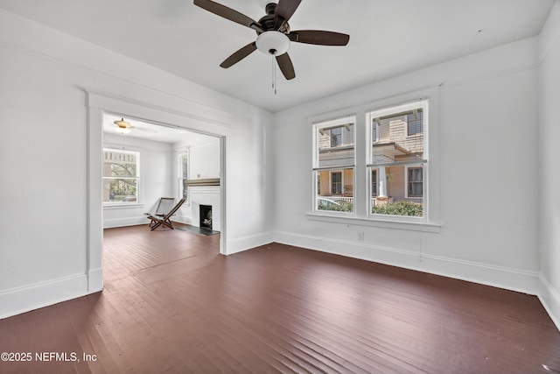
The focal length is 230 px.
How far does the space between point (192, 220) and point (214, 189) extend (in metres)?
1.44

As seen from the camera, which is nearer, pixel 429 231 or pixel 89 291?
pixel 89 291

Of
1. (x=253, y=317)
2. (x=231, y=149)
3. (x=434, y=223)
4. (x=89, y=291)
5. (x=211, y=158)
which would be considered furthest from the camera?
(x=211, y=158)

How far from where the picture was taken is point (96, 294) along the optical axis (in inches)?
102

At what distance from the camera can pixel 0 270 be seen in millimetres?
2135

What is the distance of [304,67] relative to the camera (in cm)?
318

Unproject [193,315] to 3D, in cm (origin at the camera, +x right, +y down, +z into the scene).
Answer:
(-81, 120, 217)

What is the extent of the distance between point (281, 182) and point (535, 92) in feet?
12.5

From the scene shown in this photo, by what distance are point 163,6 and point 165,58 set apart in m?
0.91

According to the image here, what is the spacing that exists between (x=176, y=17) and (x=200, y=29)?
249mm

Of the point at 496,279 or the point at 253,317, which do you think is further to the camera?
the point at 496,279

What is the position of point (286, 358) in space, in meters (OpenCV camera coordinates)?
(0.05, 1.21, 1.64)

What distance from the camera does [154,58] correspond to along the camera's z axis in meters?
2.92

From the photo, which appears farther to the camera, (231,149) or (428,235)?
(231,149)

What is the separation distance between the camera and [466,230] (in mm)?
2938

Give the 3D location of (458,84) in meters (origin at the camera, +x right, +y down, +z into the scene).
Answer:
(2.30, -1.32, 2.99)

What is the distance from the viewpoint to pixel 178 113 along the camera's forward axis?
11.2 feet

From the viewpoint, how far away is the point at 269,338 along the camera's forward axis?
1.85 m

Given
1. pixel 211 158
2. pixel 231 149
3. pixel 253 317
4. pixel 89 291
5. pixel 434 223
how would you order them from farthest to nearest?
1. pixel 211 158
2. pixel 231 149
3. pixel 434 223
4. pixel 89 291
5. pixel 253 317

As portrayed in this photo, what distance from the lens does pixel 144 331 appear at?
193 centimetres

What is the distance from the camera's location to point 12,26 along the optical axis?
2191 mm

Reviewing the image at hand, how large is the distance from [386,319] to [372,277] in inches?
39.1

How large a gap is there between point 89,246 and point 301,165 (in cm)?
344
